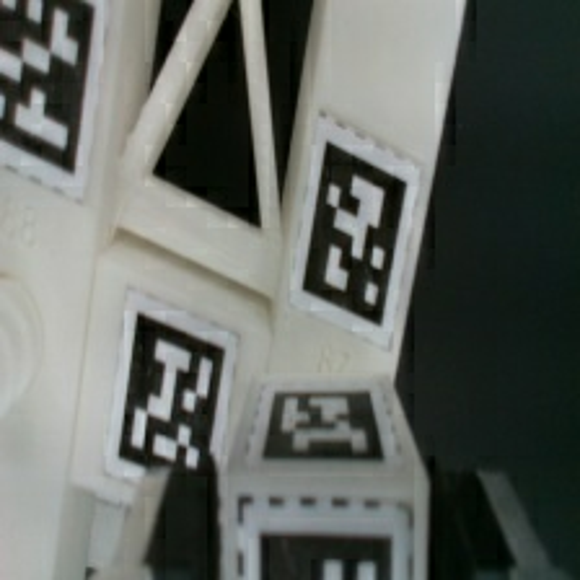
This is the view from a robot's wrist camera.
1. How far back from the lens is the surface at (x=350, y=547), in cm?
Estimated at 6.1cm.
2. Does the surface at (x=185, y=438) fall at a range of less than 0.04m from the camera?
no
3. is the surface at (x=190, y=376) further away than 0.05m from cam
yes
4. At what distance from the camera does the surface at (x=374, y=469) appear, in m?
Approximately 0.062m.
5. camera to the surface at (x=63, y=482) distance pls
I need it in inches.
I'd say 3.6in.
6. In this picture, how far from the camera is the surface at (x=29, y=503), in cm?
It's about 9.1cm away.
